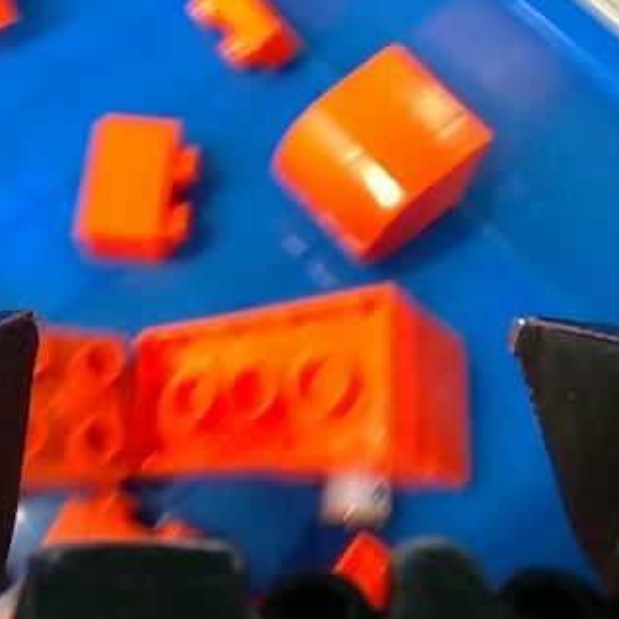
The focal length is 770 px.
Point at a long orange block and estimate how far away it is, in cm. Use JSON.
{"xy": [336, 383], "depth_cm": 13.4}
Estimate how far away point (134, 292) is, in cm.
17.5
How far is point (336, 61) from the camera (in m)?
0.19
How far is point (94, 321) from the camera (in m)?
0.17
